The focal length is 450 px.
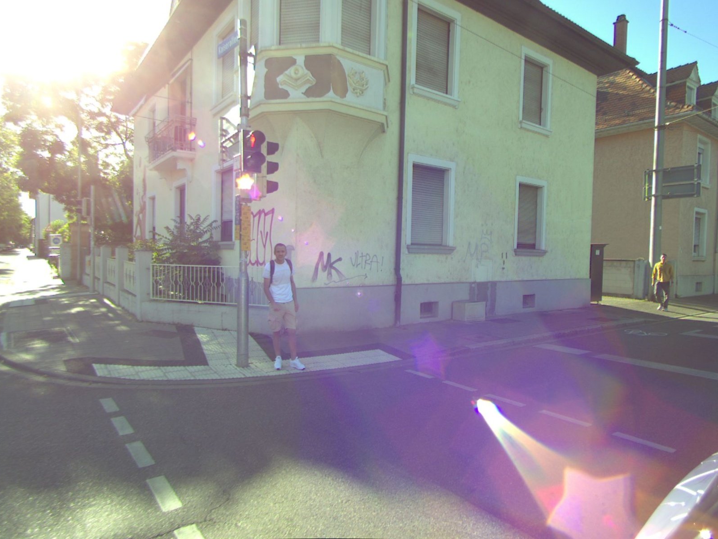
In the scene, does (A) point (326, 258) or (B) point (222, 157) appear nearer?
(B) point (222, 157)

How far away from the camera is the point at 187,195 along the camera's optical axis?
511 inches

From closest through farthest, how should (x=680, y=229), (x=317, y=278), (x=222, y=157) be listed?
(x=222, y=157) < (x=317, y=278) < (x=680, y=229)

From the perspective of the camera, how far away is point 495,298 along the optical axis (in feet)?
38.2

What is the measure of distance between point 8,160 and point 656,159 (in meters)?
29.4

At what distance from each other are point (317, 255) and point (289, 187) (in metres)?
1.32

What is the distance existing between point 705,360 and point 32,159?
78.1 feet

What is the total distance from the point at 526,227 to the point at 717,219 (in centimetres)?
1532

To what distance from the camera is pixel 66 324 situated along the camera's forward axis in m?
8.43

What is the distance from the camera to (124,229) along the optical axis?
24579mm

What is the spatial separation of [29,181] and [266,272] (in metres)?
20.0

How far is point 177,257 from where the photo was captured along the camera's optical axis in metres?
10.3

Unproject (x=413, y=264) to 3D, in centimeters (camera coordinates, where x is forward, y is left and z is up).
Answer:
(986, -119, 11)

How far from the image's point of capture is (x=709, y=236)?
70.7 ft

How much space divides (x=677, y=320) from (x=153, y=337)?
509 inches

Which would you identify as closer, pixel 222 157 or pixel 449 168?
pixel 222 157

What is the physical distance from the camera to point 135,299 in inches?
381

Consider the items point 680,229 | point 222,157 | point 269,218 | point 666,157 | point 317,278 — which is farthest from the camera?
point 680,229

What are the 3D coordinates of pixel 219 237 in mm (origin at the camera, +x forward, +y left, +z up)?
(11134, 3557, 789)

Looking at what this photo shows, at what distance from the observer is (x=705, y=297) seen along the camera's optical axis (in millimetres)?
18803

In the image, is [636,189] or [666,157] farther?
[636,189]

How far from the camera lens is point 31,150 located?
757 inches

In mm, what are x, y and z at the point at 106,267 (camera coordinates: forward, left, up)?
(13606, 7982, 46)
